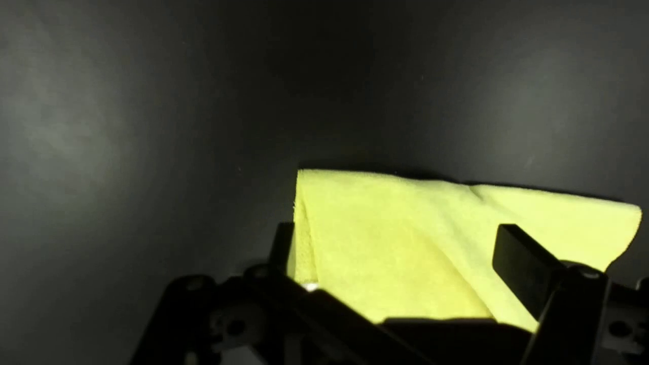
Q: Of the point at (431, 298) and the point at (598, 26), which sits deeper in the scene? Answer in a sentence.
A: The more distant is the point at (431, 298).
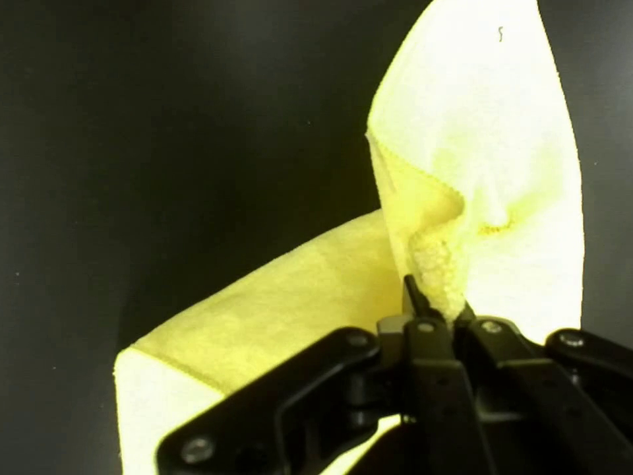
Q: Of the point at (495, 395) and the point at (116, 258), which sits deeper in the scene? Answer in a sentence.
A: The more distant is the point at (116, 258).
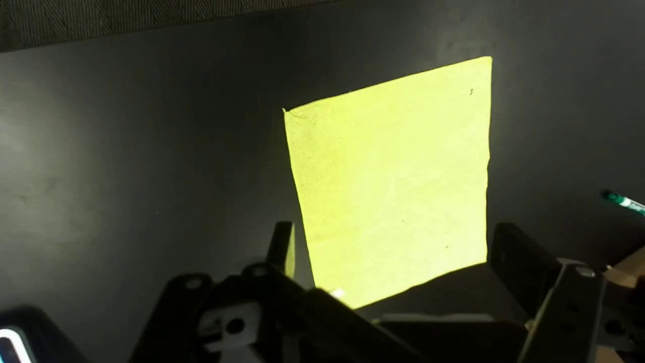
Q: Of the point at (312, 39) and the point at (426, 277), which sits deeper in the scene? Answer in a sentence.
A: The more distant is the point at (426, 277).
